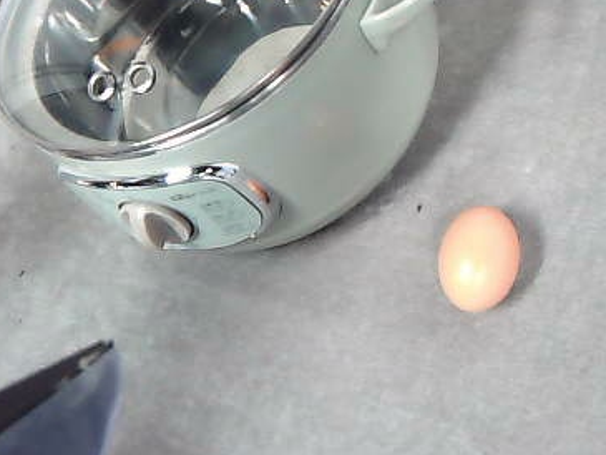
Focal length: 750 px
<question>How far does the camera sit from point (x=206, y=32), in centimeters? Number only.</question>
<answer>50.4</answer>
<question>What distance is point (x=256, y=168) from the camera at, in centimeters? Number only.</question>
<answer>37.8</answer>
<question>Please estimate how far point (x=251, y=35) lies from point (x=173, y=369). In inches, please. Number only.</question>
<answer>8.9</answer>
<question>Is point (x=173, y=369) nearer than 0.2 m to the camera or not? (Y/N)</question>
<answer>N</answer>
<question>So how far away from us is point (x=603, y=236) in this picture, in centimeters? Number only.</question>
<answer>38.9</answer>
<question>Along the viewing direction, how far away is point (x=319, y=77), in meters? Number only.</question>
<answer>0.363</answer>
